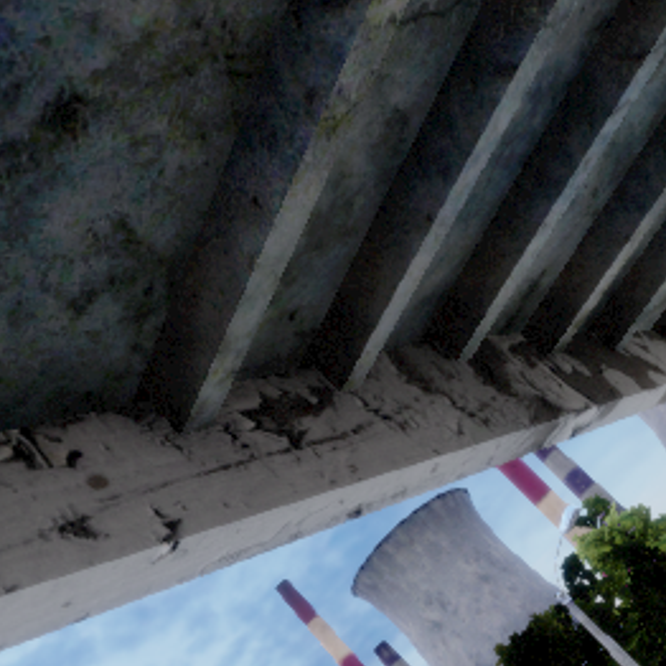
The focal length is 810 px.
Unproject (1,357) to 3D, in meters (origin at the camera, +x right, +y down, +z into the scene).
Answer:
(-1.02, 0.11, 2.95)

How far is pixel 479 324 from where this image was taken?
192 inches

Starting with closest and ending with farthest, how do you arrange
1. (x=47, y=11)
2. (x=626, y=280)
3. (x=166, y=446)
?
1. (x=47, y=11)
2. (x=166, y=446)
3. (x=626, y=280)

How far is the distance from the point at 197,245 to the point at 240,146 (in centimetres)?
41

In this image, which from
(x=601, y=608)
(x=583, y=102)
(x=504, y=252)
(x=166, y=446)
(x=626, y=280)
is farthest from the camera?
(x=601, y=608)

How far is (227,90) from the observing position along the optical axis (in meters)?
2.87

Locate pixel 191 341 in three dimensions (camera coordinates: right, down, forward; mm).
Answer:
(-493, 60, 3283)

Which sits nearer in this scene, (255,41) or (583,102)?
(255,41)

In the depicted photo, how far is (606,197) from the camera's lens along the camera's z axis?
5374mm

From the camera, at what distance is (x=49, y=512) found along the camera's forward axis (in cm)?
282

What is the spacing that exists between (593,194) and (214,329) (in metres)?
3.08

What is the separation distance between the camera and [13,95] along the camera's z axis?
95.5 inches

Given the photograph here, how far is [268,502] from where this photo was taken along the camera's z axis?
3259mm

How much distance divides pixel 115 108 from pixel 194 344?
0.93 meters

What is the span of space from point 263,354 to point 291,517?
91 cm

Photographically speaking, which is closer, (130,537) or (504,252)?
(130,537)

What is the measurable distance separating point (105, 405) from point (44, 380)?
1.17ft

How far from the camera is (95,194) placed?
9.15 feet

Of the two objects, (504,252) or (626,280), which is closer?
(504,252)

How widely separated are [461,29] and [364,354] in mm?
1484

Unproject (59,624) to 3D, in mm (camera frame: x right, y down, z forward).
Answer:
(-864, 964, 2786)

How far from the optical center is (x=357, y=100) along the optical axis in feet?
9.27

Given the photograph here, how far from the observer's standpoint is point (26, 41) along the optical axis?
2.36 m
